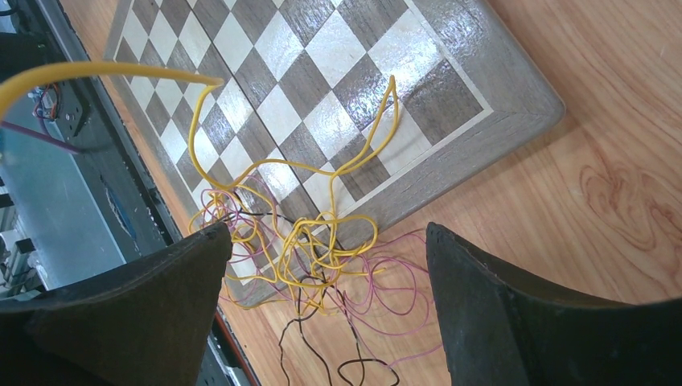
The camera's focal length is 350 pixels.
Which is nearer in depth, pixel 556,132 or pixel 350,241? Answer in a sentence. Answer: In the depth comparison of pixel 556,132 and pixel 350,241, the closer one is pixel 556,132.
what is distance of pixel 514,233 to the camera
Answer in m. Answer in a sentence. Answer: The range from the camera to pixel 514,233 is 0.188 metres.
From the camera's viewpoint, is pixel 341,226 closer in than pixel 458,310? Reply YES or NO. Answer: NO
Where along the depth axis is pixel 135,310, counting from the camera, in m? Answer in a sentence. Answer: Pixel 135,310 has a depth from the camera of 0.081 metres.
